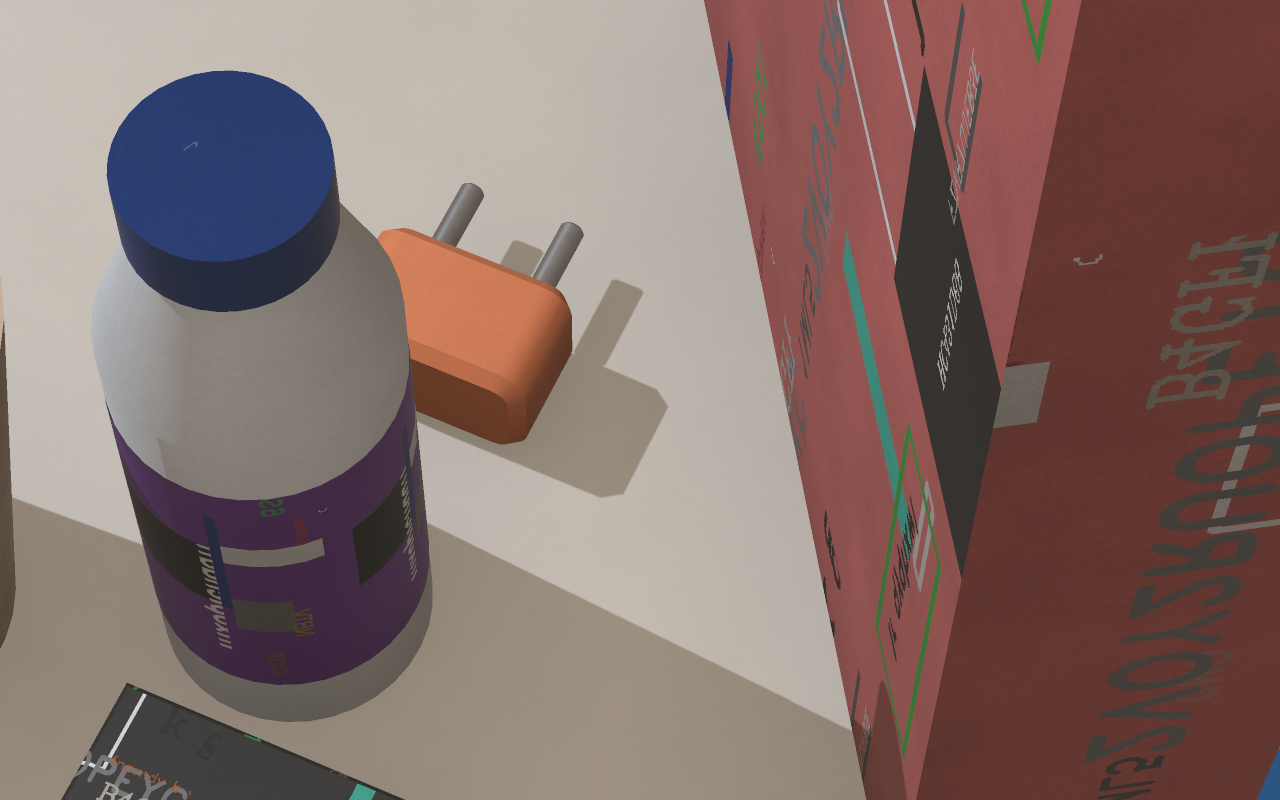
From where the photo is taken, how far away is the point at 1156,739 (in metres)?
0.497

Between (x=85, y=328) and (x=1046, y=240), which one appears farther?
(x=85, y=328)

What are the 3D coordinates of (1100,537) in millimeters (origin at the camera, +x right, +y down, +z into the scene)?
(58, 17, 434)

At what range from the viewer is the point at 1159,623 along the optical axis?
461 mm

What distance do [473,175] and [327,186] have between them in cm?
15.9

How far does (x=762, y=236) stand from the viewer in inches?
23.35

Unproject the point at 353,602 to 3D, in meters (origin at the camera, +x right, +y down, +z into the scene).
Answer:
(-0.044, 0.031, 0.533)

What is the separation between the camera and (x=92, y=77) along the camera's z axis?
62.5 centimetres

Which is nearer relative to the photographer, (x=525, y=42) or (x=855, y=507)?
(x=855, y=507)

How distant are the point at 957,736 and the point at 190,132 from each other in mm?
135

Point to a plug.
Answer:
(481, 325)

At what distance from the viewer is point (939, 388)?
436mm

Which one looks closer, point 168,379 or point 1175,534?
point 1175,534

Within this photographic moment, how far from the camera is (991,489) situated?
0.417 meters

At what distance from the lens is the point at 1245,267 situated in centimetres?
37.9

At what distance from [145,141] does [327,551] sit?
0.081 metres

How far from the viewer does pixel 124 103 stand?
24.49 inches

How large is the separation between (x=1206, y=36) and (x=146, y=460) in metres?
0.207
